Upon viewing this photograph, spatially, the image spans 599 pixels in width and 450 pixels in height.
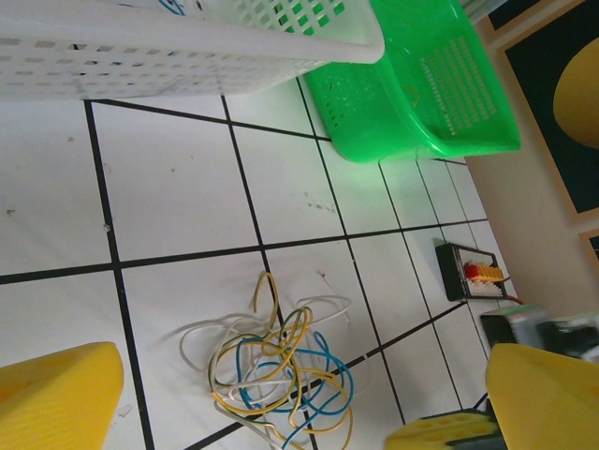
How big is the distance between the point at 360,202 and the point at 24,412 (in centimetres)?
33.0

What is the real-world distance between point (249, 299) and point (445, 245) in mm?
291

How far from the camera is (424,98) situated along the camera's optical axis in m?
0.582

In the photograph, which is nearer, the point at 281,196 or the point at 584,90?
the point at 281,196

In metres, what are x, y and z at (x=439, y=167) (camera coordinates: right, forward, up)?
(0.209, 0.543, 0.088)

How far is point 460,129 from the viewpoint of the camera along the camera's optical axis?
1.881 feet

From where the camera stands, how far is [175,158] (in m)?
0.239

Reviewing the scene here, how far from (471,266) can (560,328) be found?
0.256m

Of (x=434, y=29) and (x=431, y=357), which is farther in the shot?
(x=434, y=29)

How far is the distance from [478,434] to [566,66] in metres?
0.636

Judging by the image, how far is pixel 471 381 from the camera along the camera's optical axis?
0.403 m

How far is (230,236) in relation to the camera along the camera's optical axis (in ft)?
0.816

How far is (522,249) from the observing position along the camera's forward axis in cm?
64.1

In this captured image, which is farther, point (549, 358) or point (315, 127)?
point (315, 127)

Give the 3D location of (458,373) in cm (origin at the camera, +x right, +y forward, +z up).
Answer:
(17.0, 38.8, -15.5)

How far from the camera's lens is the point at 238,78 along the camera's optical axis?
23.6 cm

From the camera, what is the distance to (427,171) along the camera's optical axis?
508 mm
